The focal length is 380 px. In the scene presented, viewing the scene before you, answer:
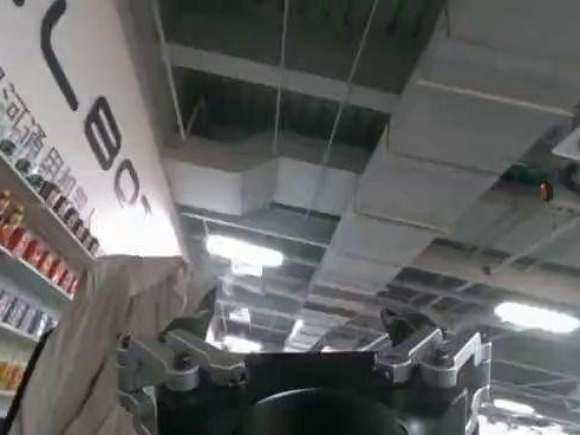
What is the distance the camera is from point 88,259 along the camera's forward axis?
251mm

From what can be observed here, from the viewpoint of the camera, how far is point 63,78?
231 mm

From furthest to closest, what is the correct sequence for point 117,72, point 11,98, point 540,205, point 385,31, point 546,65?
1. point 540,205
2. point 385,31
3. point 117,72
4. point 546,65
5. point 11,98

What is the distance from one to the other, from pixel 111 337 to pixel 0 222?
117mm

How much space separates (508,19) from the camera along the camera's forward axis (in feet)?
0.742

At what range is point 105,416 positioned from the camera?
3.23 inches

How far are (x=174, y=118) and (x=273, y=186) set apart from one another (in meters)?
0.153

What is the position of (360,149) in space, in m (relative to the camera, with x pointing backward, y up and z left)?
(-0.472, 0.082, -0.085)

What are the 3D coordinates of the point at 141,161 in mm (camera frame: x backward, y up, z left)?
(-377, 57, 150)

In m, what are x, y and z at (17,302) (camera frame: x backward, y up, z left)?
(-0.195, -0.045, 0.147)

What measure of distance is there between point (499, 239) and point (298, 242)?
28.5 centimetres

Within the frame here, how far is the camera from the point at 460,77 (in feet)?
0.861

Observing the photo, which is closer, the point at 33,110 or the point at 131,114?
the point at 33,110

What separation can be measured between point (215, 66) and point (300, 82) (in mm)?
81

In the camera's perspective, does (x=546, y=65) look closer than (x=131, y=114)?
Yes

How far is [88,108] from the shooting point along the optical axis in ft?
0.870

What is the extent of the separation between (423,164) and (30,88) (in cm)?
30.2

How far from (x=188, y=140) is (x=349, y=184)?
20.0cm

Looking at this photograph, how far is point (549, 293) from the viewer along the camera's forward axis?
0.604 m

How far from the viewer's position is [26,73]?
200 millimetres

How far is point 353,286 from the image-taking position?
655 millimetres

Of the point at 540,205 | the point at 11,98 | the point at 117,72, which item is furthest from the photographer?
the point at 540,205

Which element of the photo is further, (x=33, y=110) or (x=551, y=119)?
(x=551, y=119)
